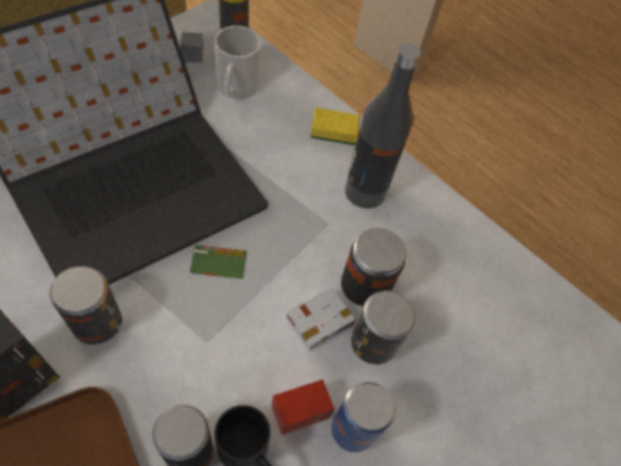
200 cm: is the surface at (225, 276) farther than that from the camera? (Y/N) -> N
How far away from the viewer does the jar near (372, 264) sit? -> 79.5 cm
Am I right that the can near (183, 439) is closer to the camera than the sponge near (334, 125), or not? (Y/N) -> Y
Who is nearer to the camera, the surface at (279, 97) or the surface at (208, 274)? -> the surface at (208, 274)
